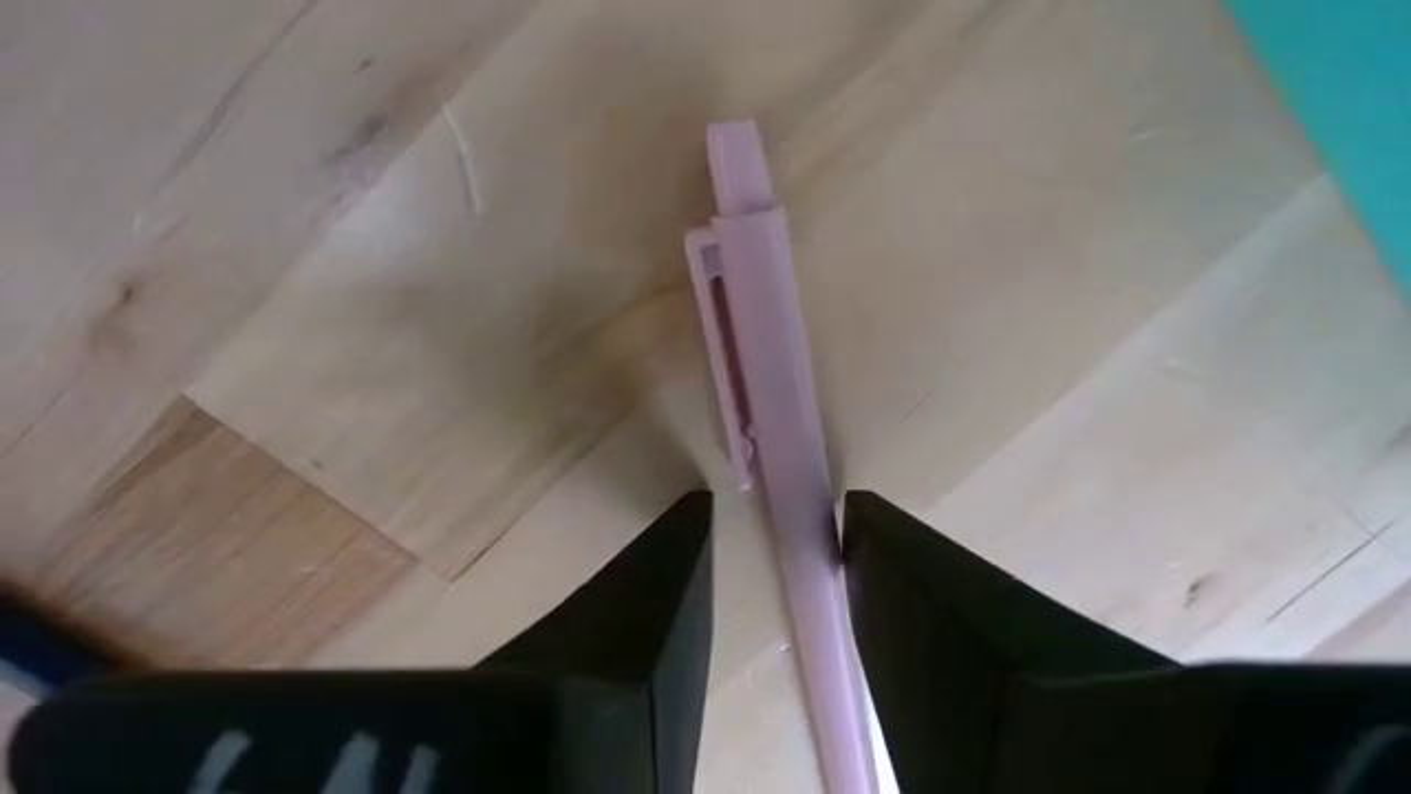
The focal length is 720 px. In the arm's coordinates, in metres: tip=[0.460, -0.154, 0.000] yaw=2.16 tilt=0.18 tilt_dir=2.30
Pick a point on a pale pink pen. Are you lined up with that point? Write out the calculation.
Pale pink pen: pixel (770, 378)
Going straight down, the gripper lands at: (782, 507)
Offset right in the picture ≈ -0.003 m
Offset up in the picture ≈ 0.022 m
Picture right, in the arm's axes = (cos(yaw), sin(yaw)) = (cos(2.16), sin(2.16)) = (-0.556, 0.831)
Picture up, in the arm's axes = (-sin(yaw), cos(yaw)) = (-0.831, -0.556)
Move = offset right × picture right + offset up × picture up = -0.003 × (-0.556, 0.831) + 0.022 × (-0.831, -0.556) = (-0.017, -0.015) m
Target = tip + move = (0.460, -0.154) + (-0.017, -0.015) = (0.443, -0.169) m
Distance to move = √((-0.017)² + (-0.015)²) = 0.023 m
Lined up (within 0.02 m)? 0.023 ≥ 0.02, so no
